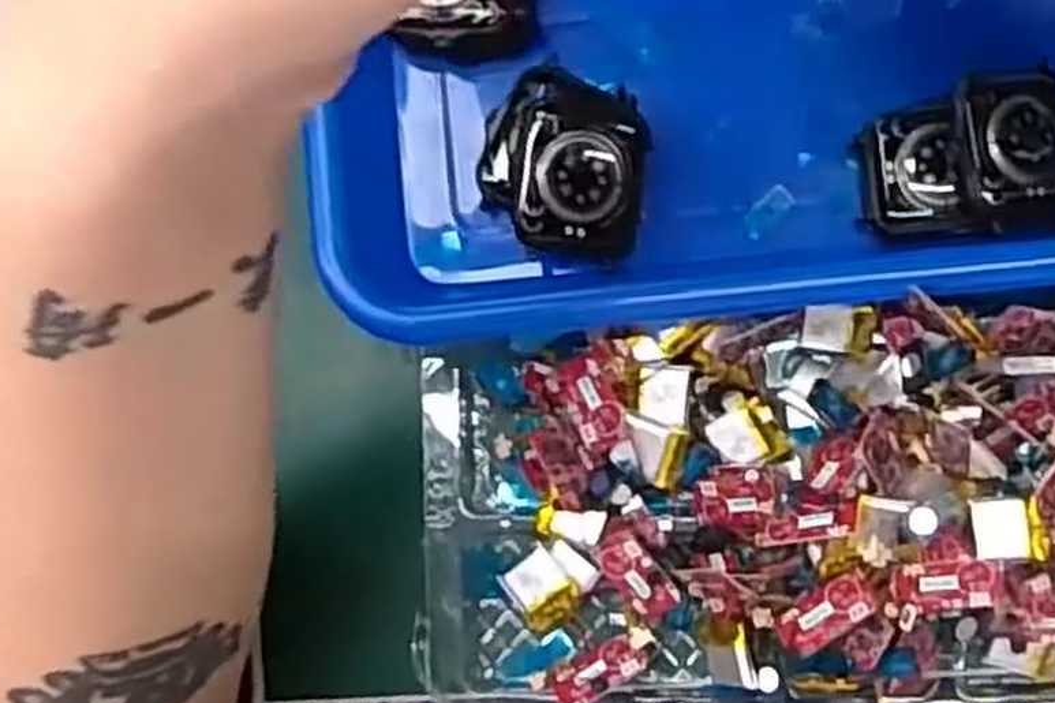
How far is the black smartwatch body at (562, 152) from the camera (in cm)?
30.1
